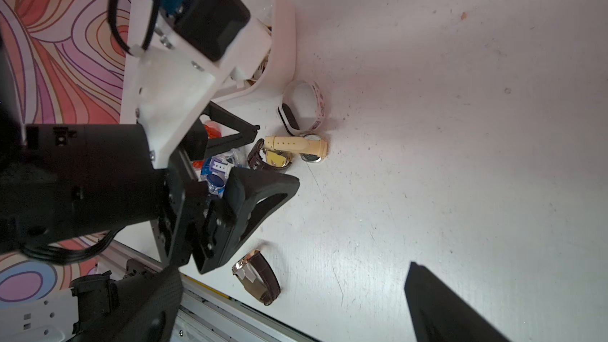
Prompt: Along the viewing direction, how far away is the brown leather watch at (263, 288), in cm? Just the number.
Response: 32.5

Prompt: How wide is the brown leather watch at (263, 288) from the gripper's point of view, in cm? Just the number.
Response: 6.2

